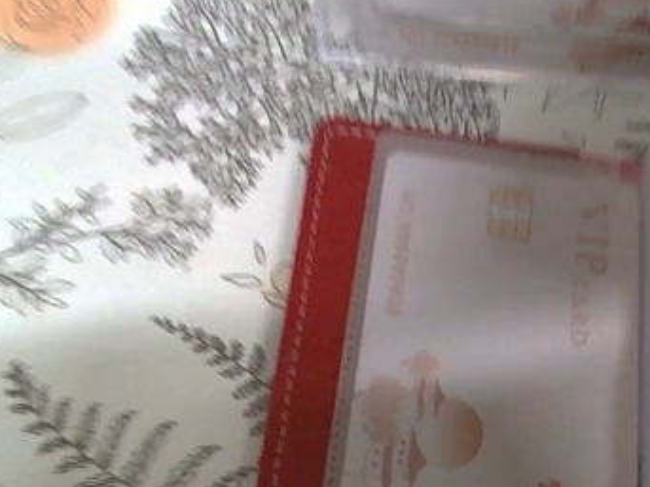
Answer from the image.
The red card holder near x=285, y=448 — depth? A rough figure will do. About 14 cm.
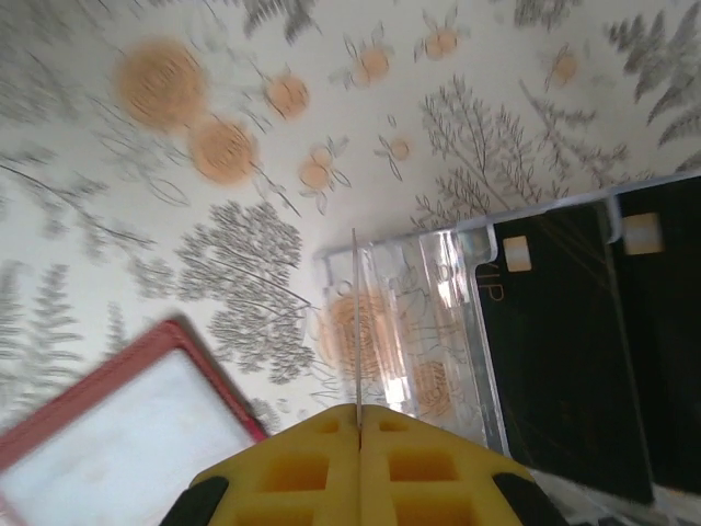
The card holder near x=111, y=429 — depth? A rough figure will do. About 19 cm.
